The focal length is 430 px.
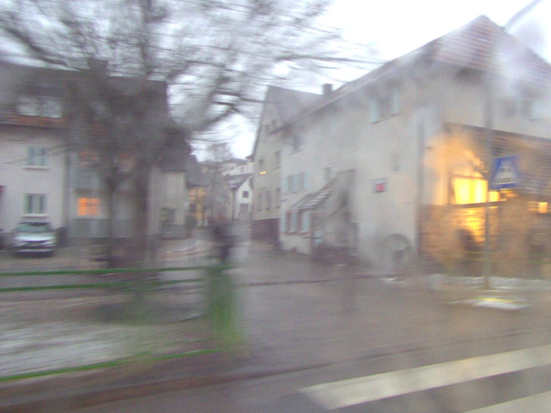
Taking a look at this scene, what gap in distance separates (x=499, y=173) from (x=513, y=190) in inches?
20.4

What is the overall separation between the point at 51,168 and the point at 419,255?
21.1m

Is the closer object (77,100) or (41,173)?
(77,100)

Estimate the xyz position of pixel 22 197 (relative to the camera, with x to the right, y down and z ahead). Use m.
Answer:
(-14.54, -0.47, 24.94)

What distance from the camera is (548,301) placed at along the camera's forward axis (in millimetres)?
7378

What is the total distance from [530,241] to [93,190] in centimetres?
2166

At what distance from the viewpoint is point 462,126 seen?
54.0ft

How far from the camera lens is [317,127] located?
2326 cm

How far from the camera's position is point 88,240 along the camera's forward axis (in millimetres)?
25786

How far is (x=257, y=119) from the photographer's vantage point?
965 centimetres

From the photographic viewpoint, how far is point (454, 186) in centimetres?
1658

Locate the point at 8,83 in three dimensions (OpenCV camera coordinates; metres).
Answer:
(-3.50, -1.54, 5.73)

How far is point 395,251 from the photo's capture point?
1701 centimetres

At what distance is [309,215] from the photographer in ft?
78.0

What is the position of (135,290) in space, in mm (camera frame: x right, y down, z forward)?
(-2150, 1236, 6617)

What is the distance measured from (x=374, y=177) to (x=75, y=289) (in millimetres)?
13051

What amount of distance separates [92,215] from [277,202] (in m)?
13.7

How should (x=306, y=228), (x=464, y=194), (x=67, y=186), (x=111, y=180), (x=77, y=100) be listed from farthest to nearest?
(x=67, y=186), (x=306, y=228), (x=464, y=194), (x=111, y=180), (x=77, y=100)

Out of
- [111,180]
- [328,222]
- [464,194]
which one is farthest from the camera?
[328,222]

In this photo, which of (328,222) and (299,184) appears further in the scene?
(299,184)

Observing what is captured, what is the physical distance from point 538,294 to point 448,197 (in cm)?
746

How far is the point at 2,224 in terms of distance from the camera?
80.4ft

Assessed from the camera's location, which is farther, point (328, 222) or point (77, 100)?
point (328, 222)
